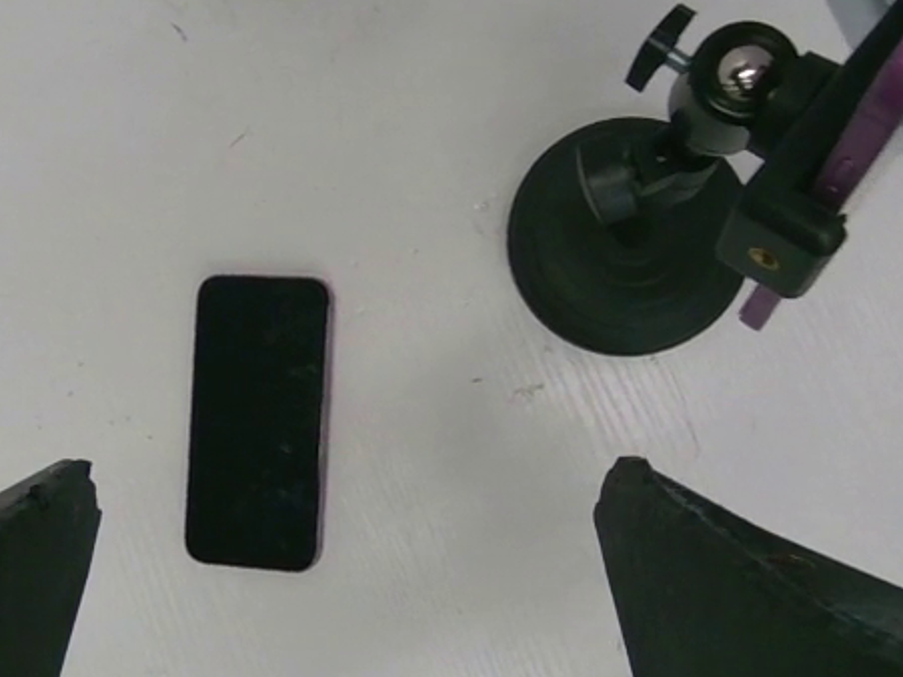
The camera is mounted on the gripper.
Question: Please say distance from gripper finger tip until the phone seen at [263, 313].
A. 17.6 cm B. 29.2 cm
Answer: B

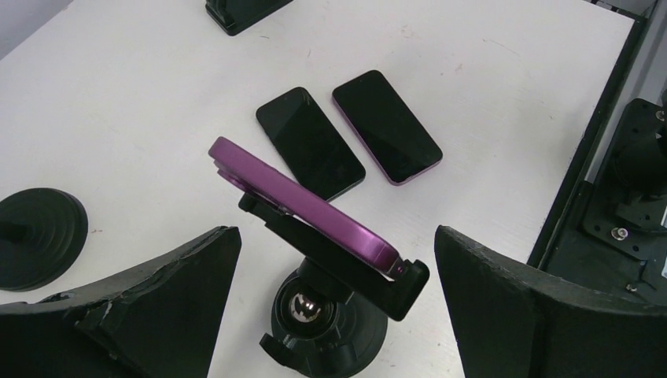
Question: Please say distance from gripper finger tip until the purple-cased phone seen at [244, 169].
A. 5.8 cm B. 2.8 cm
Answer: A

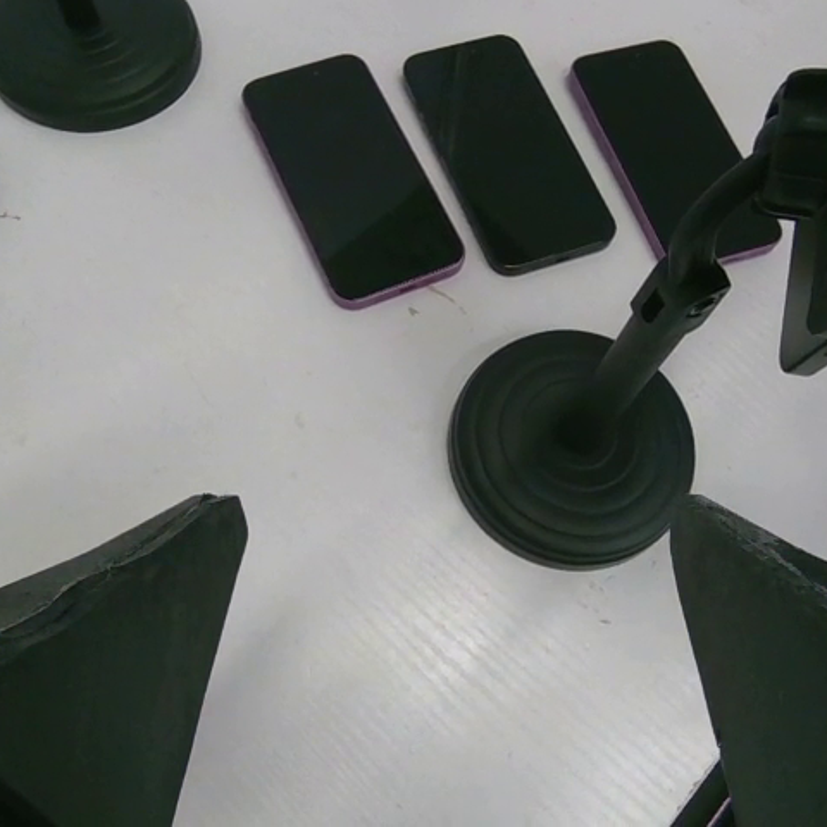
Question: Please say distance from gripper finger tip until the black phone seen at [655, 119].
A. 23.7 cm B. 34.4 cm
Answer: B

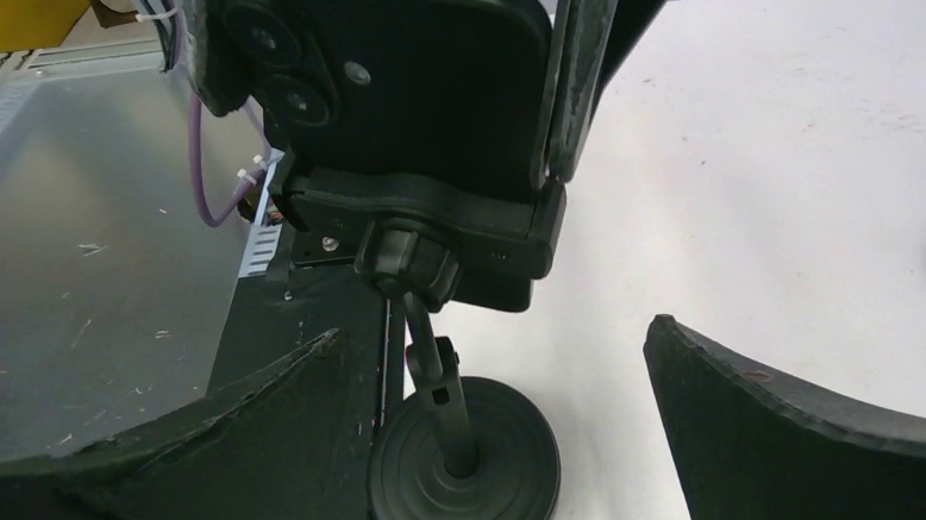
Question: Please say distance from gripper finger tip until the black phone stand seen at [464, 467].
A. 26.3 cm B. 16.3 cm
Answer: B

